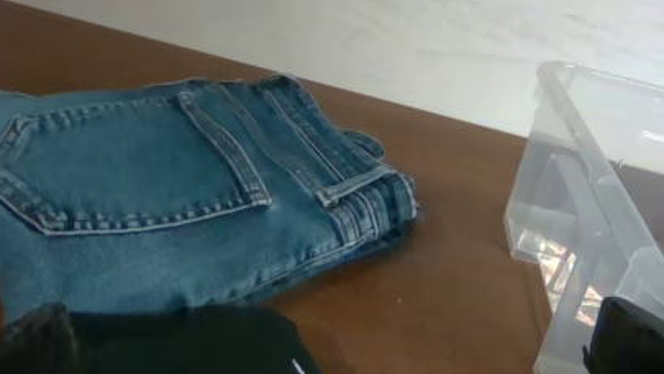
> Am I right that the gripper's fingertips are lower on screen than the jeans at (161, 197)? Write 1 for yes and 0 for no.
1
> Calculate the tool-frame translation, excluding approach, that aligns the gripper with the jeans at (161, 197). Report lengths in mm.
Left: 104 mm and down: 94 mm
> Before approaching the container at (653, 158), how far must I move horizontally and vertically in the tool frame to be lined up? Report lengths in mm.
Right: 252 mm and down: 127 mm
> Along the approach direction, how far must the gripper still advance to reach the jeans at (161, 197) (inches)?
~7.6 in
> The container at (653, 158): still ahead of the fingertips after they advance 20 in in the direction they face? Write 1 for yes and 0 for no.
0
